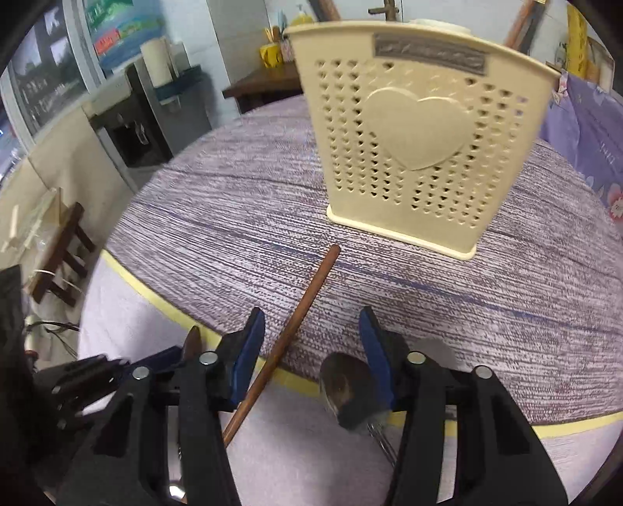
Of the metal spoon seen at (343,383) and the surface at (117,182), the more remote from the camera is the surface at (117,182).
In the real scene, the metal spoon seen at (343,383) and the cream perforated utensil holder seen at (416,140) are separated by 13cm, point to point.
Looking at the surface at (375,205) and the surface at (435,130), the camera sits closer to the surface at (435,130).
